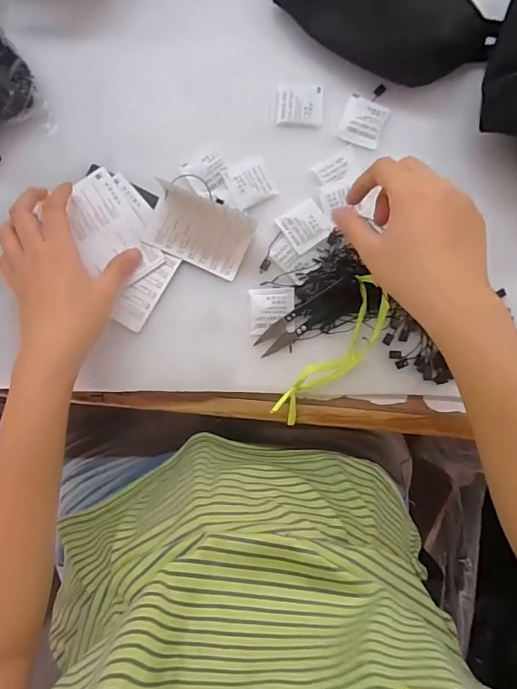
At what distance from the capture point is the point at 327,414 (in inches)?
16.12

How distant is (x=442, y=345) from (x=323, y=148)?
219 mm

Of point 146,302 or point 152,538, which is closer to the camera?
point 152,538

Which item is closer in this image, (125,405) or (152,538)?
(152,538)

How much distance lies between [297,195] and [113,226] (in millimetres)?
168

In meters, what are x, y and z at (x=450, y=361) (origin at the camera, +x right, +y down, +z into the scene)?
(0.125, 0.012, 0.308)

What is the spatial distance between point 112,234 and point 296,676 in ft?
1.16

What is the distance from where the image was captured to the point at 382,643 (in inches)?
9.93

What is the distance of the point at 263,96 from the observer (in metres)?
0.42

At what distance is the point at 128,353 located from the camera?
384 mm

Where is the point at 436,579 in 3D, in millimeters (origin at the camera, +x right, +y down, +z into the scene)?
(159, 213, 412)

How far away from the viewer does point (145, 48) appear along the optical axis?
0.41 m

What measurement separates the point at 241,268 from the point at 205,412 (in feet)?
0.44

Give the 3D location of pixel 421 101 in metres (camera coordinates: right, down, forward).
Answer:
(0.144, -0.218, 0.425)

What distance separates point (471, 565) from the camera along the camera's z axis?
577 millimetres

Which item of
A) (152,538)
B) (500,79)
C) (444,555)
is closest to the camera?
(152,538)

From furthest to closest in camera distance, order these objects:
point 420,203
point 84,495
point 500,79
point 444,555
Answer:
point 444,555, point 84,495, point 500,79, point 420,203

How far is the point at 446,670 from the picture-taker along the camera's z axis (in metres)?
0.24

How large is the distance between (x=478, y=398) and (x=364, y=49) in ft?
1.06

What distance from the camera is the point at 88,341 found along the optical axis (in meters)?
0.33

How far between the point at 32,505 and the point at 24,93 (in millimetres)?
355

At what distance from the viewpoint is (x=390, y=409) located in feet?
1.35

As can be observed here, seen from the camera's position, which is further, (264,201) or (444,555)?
(444,555)
